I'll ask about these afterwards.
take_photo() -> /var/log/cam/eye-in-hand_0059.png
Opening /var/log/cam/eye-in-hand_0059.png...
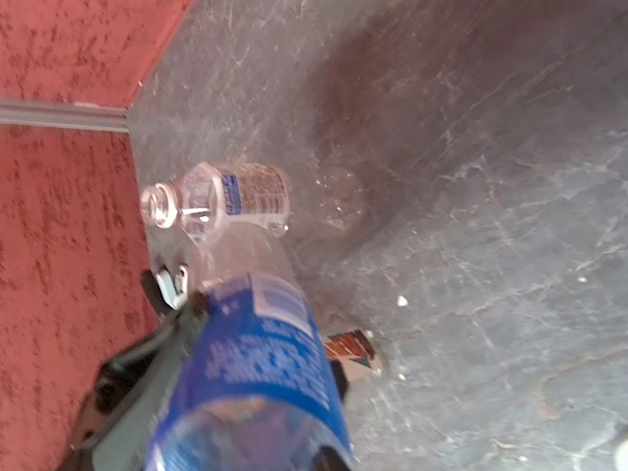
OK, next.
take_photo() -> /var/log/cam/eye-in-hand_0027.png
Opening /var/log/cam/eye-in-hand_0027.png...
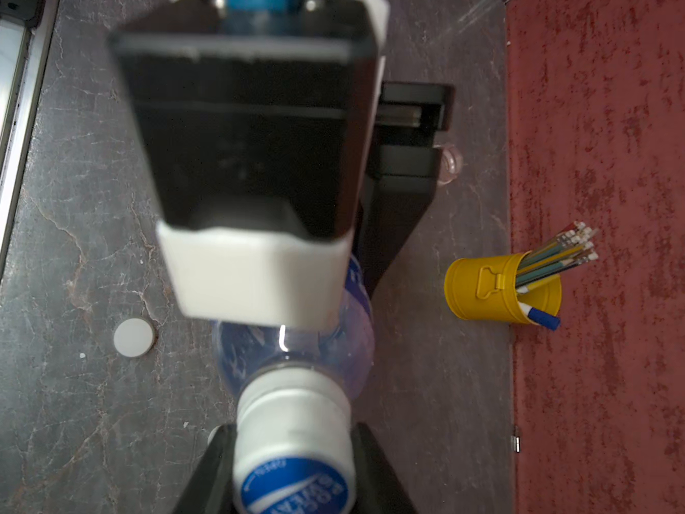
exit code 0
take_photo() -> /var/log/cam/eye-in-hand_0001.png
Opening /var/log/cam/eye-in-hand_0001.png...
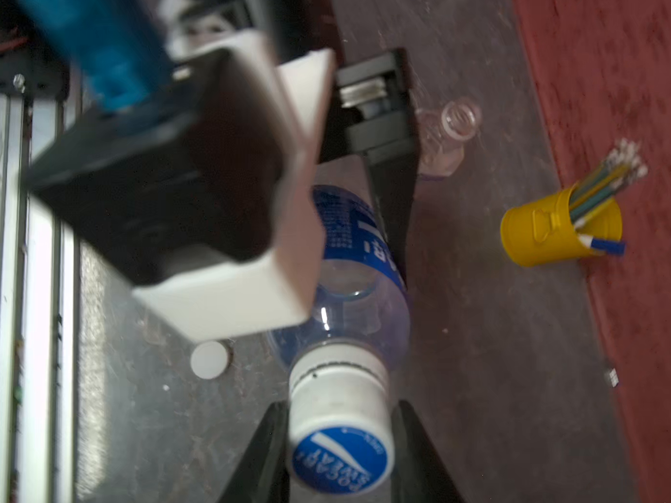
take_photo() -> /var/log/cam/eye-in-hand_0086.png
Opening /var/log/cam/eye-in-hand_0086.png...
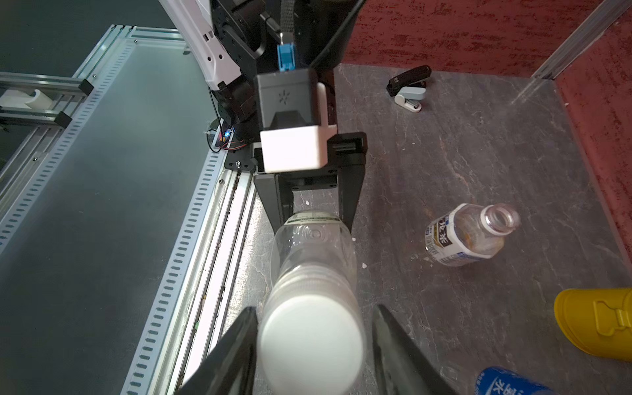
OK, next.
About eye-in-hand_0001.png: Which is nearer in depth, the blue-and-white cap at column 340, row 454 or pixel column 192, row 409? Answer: the blue-and-white cap at column 340, row 454
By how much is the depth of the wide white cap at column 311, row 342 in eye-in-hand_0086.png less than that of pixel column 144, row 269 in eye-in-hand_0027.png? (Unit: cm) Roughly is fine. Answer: 27 centimetres
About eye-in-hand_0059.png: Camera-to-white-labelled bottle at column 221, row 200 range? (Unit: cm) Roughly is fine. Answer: around 30 centimetres
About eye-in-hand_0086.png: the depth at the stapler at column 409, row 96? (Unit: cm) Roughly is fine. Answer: around 53 centimetres
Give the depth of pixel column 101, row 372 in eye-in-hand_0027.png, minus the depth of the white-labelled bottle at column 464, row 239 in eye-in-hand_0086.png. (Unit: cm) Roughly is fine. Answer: 6 centimetres
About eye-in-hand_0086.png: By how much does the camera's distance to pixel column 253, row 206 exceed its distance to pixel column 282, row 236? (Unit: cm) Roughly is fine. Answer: around 30 centimetres
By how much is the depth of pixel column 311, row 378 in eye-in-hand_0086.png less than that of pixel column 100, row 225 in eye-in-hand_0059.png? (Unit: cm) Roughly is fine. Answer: 70 centimetres
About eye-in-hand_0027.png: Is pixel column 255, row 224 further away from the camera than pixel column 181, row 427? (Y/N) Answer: N
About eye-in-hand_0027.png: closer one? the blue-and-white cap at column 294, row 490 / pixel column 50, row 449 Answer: the blue-and-white cap at column 294, row 490
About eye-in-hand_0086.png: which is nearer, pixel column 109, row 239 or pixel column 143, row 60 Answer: pixel column 109, row 239
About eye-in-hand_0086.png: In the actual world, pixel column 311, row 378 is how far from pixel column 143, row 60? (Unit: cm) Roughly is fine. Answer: around 86 centimetres
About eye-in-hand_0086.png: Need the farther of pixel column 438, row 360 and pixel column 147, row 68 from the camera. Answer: pixel column 147, row 68
